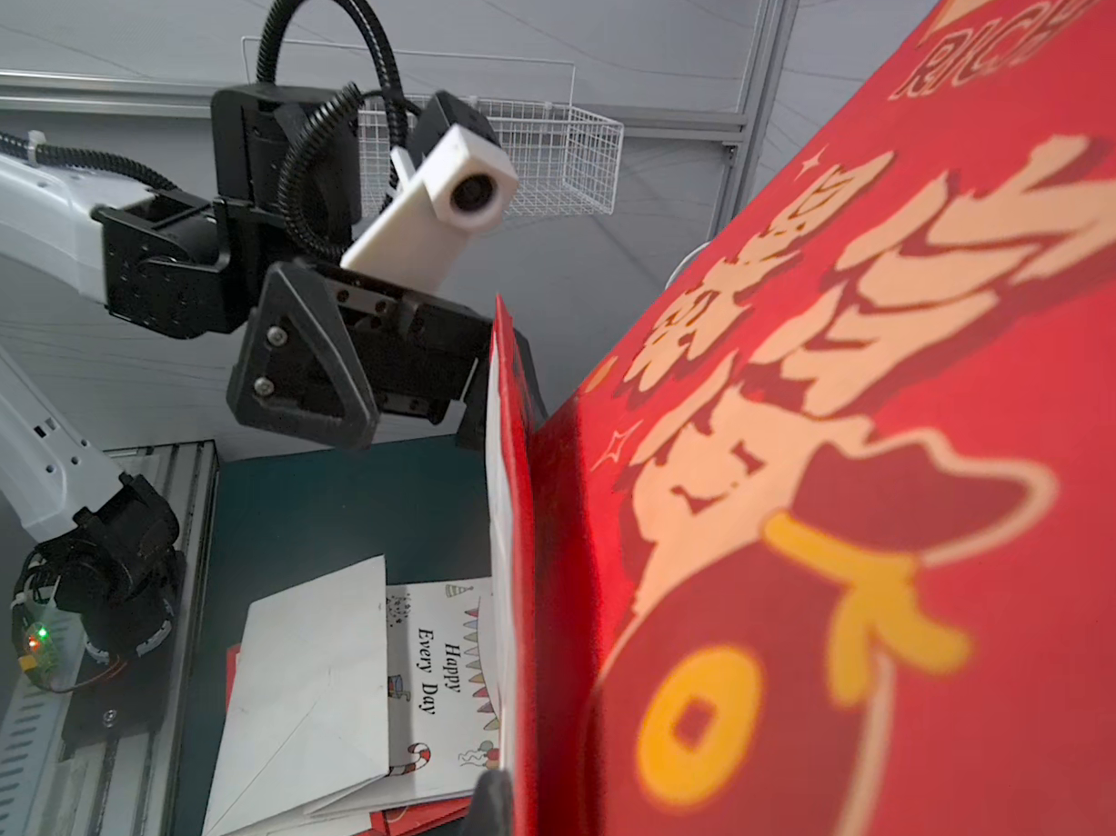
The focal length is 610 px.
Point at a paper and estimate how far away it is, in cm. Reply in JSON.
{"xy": [302, 738], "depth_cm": 46.1}
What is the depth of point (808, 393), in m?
0.10
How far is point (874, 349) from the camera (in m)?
0.09
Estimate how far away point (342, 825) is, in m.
0.45
